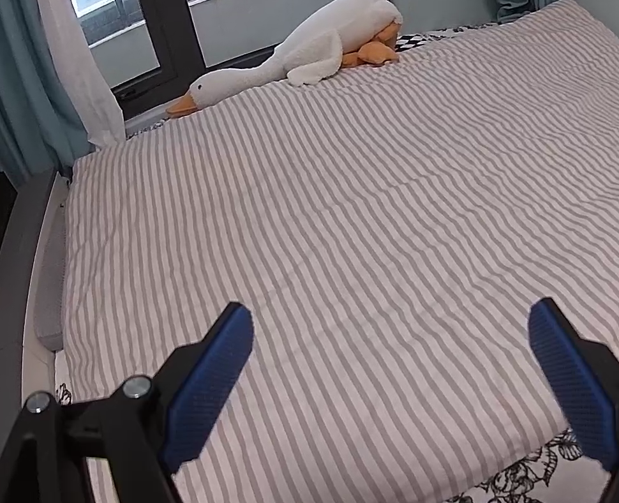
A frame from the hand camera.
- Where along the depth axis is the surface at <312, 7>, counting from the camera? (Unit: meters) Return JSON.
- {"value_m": 1.269}
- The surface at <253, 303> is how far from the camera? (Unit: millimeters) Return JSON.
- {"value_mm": 658}
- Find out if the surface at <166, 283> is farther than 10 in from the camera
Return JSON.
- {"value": true}
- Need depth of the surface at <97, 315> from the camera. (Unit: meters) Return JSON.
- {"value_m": 0.672}
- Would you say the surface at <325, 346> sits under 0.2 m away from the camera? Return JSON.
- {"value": false}
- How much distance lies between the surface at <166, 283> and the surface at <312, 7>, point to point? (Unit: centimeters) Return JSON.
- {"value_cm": 114.0}
